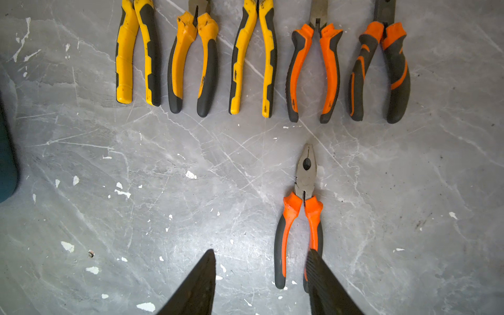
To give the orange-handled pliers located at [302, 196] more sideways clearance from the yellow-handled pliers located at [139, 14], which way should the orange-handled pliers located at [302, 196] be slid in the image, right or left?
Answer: Right
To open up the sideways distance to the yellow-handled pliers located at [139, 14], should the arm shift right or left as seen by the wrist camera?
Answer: Right
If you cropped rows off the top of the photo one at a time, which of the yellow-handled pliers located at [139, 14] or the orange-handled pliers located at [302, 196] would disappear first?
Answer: The yellow-handled pliers
